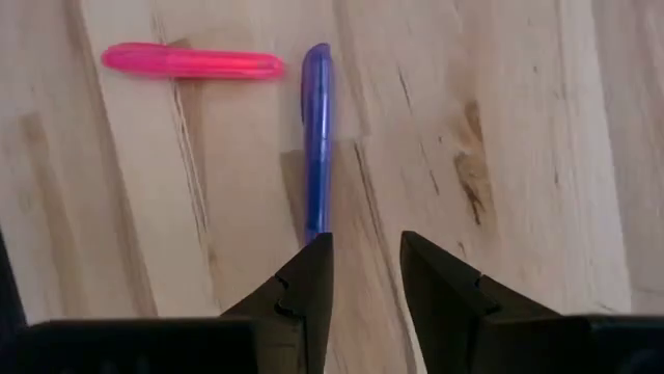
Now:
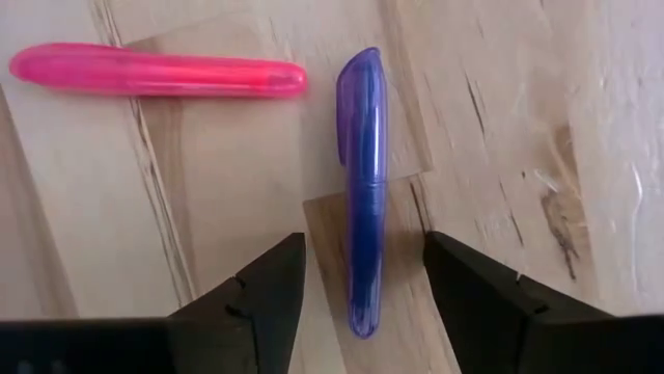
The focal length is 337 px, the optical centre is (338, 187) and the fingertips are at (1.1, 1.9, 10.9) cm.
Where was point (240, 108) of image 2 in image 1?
[238, 86]
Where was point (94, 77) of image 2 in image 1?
[150, 64]
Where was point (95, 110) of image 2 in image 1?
[150, 87]
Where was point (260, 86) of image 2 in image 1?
[251, 71]
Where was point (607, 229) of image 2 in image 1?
[507, 186]
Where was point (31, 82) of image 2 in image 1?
[113, 69]
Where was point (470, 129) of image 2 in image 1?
[400, 103]
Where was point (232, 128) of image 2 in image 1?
[234, 100]
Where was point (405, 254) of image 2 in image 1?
[350, 197]
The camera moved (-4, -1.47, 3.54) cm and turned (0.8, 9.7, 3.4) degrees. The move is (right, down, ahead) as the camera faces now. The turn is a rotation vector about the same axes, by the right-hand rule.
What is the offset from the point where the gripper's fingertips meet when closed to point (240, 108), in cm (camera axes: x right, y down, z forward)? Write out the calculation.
Same point in image 1: (238, 86)
Lens distortion: small
Without the rotation = (238, 86) rotated by (-0.8, -9.7, -3.4) degrees = (166, 92)
Disparity in x = 166 − 240 = -74 px
Pixels from centre = 166 − 338 = -172 px
Depth = (focal length × move right − pixels from centre × move ahead) / disparity = (337 × (-4) − (-172) × 3.54) / (-74) = (-1348 − (-608.88)) / (-74) = -739.12 / (-74) = 10.0 cm
Right of the camera = (x − centre x) × depth / focal length = (240 − 338) × 10.0 / 337 = -2.9 cm
Down from the camera = (y − centre y) × depth / focal length = (108 − 187) × 10.0 / 337 = -2.3 cm
From the fingertips = (right, down, depth) − fingertips = (-2.9, -2.3, 10.0) − (1.1, 1.9, 10.9) = (-4.0, -4.2, -0.9) cm
Is that point where the fingertips would close? no
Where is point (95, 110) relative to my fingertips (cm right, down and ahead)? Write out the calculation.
Same point in image 1: (150, 87)
Lens distortion: small
Without the rotation = (150, 87) rotated by (-0.8, -9.7, -3.4) degrees = (61, 95)
Disparity in x = 61 − 95 = -34 px
Pixels from centre = 61 − 338 = -277 px
Depth = (focal length × move right − pixels from centre × move ahead) / disparity = (337 × (-4) − (-277) × 3.54) / (-34) = (-1348 − (-980.58)) / (-34) = -367.42 / (-34) = 10.8 cm
Right of the camera = (x − centre x) × depth / focal length = (95 − 338) × 10.8 / 337 = -7.8 cm
Down from the camera = (y − centre y) × depth / focal length = (110 − 187) × 10.8 / 337 = -2.5 cm
From the fingertips = (right, down, depth) − fingertips = (-7.8, -2.5, 10.8) − (1.1, 1.9, 10.9) = (-8.9, -4.4, -0.1) cm
Is that point where the fingertips would close? no
